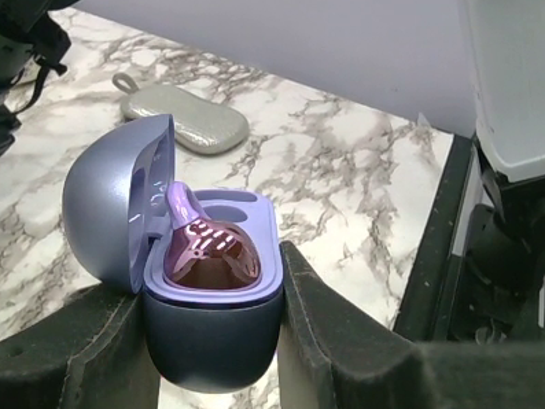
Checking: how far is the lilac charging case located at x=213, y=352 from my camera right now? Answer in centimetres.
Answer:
About 9.7 centimetres from the camera.
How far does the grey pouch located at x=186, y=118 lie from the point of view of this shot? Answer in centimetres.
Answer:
Close to 61.7 centimetres.
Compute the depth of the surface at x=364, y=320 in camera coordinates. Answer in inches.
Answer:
The surface at x=364, y=320 sits about 3.4 inches away.
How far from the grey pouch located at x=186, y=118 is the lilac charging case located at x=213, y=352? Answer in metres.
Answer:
I'd say 0.542 metres.
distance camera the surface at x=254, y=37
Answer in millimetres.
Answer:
Approximately 801 millimetres.
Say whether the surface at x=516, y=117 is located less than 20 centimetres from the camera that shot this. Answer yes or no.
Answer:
No.
